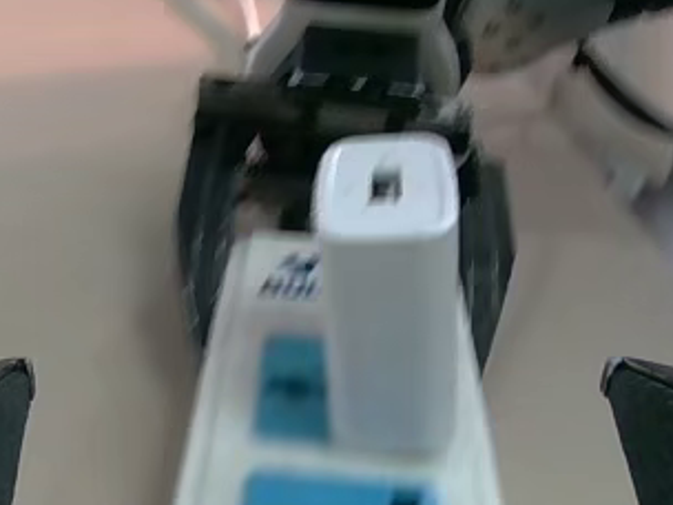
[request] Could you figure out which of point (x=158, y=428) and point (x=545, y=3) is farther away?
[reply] point (x=545, y=3)
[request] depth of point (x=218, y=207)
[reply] around 23.2 centimeters
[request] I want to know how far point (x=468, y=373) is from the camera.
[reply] around 18.2 centimeters
